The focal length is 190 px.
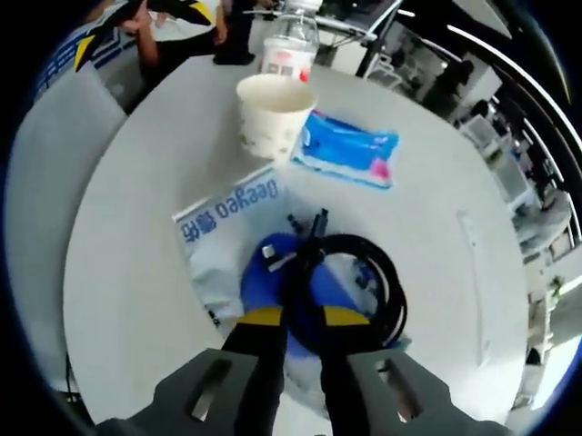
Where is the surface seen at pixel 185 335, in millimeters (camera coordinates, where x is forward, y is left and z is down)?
(107, 86, 86)

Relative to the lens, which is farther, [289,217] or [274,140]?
[289,217]

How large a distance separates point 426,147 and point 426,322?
0.34 metres

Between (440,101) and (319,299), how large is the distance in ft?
11.72

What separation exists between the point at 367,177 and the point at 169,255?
22.2 centimetres

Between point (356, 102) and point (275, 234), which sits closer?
point (275, 234)

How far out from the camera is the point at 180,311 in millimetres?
114

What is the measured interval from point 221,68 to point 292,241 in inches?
15.61

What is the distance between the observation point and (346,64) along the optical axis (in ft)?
4.24

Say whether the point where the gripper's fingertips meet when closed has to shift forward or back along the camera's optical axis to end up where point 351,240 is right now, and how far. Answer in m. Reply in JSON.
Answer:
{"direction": "forward", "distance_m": 0.028}

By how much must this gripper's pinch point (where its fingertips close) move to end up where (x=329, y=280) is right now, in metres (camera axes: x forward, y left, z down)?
(0.019, -0.011, -0.009)

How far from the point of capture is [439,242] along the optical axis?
21.5 cm

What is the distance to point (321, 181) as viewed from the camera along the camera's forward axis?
7.90 inches

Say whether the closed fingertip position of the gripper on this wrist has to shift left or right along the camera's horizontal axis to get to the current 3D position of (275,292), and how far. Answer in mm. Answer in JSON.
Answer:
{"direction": "left", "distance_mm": 30}

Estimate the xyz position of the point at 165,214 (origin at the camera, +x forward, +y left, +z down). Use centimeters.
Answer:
(14.2, 12.2, -0.6)

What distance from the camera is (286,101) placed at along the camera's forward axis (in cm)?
15.2

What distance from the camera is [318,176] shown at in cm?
20.3

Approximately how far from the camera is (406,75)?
2532 millimetres

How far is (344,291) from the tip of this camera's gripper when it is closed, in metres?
0.03

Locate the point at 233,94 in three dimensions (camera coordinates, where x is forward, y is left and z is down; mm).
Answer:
(241, 106, -198)

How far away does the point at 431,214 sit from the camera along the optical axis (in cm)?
23.3

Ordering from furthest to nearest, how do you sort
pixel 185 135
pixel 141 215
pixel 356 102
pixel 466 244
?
pixel 356 102
pixel 466 244
pixel 185 135
pixel 141 215

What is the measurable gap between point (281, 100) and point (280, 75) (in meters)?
0.03

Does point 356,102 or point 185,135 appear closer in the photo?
point 185,135

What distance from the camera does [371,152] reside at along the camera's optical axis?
221mm

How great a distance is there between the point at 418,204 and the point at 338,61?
5.912 ft

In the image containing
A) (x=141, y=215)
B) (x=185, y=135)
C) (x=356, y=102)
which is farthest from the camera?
(x=356, y=102)
